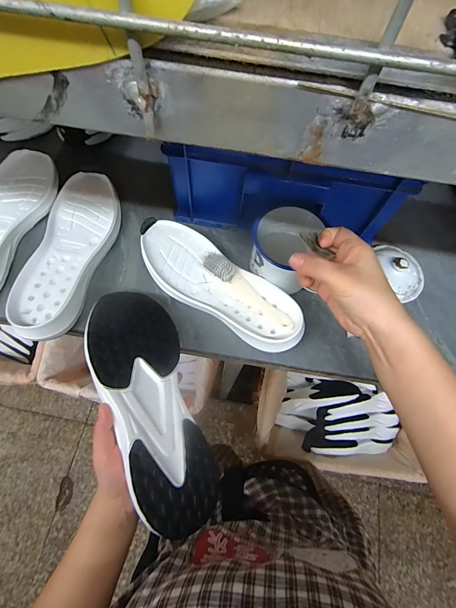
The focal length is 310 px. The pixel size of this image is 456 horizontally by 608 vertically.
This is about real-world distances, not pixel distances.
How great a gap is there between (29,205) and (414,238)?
0.67 meters

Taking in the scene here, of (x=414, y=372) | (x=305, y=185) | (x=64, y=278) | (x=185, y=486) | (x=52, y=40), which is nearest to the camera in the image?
(x=52, y=40)

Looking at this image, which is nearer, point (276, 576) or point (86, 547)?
point (276, 576)

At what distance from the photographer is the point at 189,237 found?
0.51 m

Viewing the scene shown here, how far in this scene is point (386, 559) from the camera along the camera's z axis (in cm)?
117.8

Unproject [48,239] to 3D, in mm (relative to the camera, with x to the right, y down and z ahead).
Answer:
(-282, -101, 485)

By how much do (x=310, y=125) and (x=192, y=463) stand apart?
329mm

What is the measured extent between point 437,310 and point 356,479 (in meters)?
1.06

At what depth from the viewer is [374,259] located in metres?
0.29

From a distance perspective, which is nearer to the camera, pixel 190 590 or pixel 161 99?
pixel 161 99

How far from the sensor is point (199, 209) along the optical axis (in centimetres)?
51.6

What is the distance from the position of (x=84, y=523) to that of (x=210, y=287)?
1.059ft

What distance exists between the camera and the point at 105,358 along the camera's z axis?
13.76 inches

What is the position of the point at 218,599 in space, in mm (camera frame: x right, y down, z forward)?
(-6, 208, 214)

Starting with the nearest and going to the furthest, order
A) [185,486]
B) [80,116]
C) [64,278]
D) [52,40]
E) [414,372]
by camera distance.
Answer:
[52,40], [80,116], [414,372], [185,486], [64,278]

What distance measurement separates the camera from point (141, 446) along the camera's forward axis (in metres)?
0.32

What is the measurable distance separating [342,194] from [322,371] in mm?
248

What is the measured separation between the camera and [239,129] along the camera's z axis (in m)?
0.11

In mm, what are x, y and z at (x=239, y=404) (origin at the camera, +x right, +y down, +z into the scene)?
(48, 441, 1349)

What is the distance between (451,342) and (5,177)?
77.3cm

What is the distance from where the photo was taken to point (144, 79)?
0.313ft

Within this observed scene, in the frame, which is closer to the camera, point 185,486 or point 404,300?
point 185,486

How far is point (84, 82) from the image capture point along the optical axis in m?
0.10
